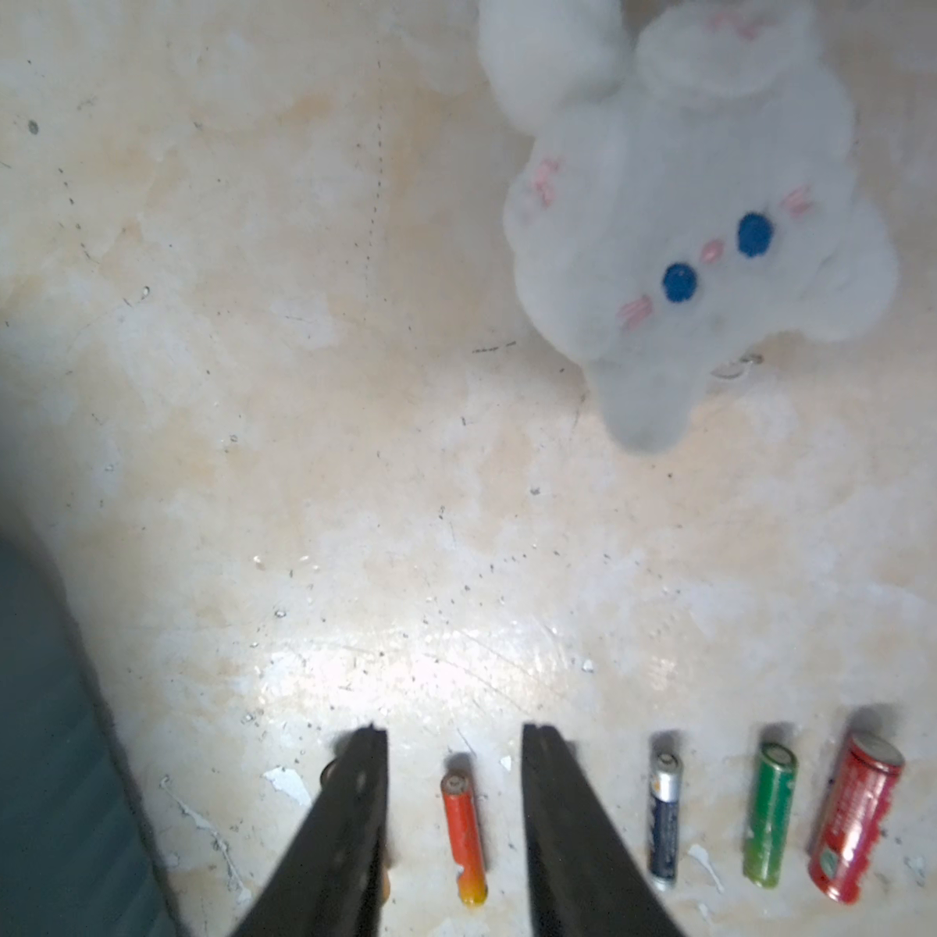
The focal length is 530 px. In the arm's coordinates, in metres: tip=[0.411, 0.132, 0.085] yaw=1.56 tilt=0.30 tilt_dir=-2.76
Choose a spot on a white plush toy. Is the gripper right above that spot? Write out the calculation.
White plush toy: pixel (697, 228)
Going straight down, the gripper lands at: (472, 590)
Offset right in the picture ~ 0.043 m
Offset up in the picture ~ 0.090 m
Picture right, in the arm's axes = (cos(yaw), sin(yaw)) = (cos(1.56), sin(1.56)) = (0.011, 1.000)
Picture up, in the arm's axes = (-sin(yaw), cos(yaw)) = (-1.000, 0.011)
Move = offset right * picture right + offset up * picture up = 0.043 * (0.011, 1.000) + 0.090 * (-1.000, 0.011) = (-0.090, 0.044) m
Target = tip + move = (0.411, 0.132) + (-0.090, 0.044) = (0.321, 0.176) m
Length of the move = sqrt((-0.090)**2 + 0.044**2) = 0.100 m
Lined up (within 0.02 m)? 0.100 >= 0.02, so no
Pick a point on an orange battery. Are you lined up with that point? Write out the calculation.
Orange battery: pixel (462, 826)
Going straight down, the gripper lands at: (472, 590)
Offset right in the picture ~ -0.002 m
Offset up in the picture ~ -0.074 m
Picture right, in the arm's axes = (cos(yaw), sin(yaw)) = (cos(1.56), sin(1.56)) = (0.011, 1.000)
Picture up, in the arm's axes = (-sin(yaw), cos(yaw)) = (-1.000, 0.011)
Move = offset right * picture right + offset up * picture up = -0.002 * (0.011, 1.000) + (-0.074) * (-1.000, 0.011) = (0.074, -0.003) m
Target = tip + move = (0.411, 0.132) + (0.074, -0.003) = (0.485, 0.129) m
Length of the move = sqrt(0.074**2 + (-0.003)**2) = 0.074 m
Lined up (within 0.02 m)? 0.074 >= 0.02, so no
